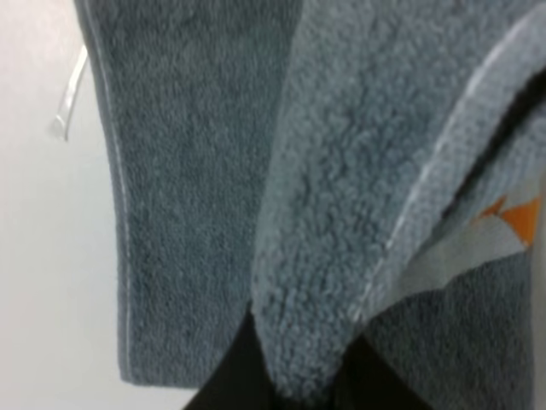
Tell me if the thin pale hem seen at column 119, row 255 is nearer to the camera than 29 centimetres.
Yes.
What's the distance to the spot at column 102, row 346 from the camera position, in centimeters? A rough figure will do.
24 centimetres.
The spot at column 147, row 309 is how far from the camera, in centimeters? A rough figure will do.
22 centimetres.
